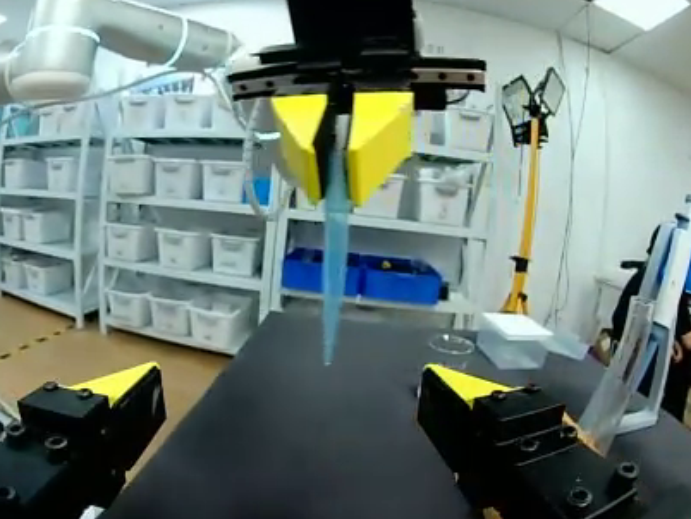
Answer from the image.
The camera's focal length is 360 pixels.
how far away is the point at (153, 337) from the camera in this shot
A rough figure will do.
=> 7 ft
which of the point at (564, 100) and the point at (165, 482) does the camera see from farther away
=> The point at (564, 100)
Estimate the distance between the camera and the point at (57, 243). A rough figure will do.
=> 7 ft
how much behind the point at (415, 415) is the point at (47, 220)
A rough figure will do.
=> 5 ft
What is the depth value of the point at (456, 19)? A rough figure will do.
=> 7 ft
